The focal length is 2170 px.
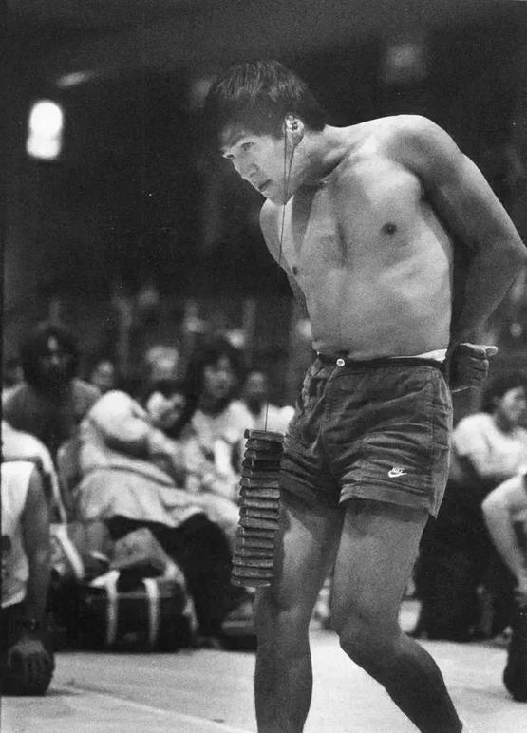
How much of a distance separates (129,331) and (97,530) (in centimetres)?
59

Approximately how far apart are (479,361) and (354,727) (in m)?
0.94

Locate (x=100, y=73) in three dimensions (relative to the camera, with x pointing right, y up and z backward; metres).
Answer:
(-0.40, 0.71, -5.26)

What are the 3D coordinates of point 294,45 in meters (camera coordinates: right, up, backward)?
(0.07, 0.72, -4.85)

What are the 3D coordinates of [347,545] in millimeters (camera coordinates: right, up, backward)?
(161, -344, -4170)

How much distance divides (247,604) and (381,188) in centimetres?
171

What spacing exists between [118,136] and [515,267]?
1.24 m

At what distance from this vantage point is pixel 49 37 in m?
5.30

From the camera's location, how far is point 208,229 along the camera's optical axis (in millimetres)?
5099

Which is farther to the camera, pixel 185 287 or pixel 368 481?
pixel 185 287

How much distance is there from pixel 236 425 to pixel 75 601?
64 centimetres

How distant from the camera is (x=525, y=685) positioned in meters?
4.97

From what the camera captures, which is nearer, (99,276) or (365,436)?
(365,436)

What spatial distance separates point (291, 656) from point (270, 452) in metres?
0.40

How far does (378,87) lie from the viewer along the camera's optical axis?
4796 mm

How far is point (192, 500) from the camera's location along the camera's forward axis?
568 centimetres

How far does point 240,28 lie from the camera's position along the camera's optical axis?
4957mm

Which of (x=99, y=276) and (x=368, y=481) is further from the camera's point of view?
(x=99, y=276)

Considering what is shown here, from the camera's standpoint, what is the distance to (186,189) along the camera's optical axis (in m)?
5.06

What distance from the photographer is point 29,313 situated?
5.50 meters

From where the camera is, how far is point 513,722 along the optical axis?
490 cm
